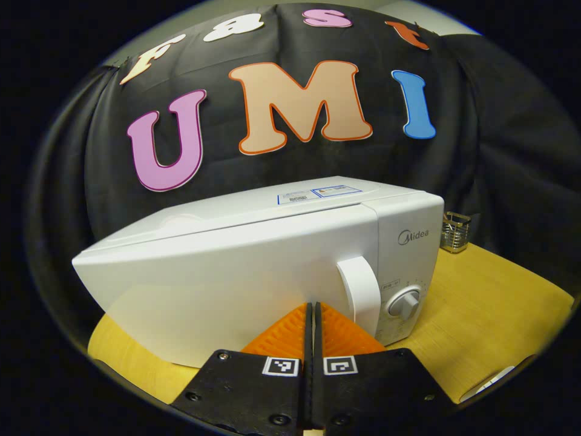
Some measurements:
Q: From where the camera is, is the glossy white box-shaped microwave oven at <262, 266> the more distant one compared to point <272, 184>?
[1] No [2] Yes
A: 1
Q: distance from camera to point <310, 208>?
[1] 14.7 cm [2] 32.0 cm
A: 1
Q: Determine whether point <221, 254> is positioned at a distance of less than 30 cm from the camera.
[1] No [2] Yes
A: 2
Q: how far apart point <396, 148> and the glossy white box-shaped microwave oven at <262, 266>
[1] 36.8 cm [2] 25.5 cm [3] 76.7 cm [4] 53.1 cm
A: 4
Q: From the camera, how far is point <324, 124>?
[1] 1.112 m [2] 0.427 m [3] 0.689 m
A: 2
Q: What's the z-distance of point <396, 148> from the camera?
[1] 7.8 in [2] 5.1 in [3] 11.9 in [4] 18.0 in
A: 4
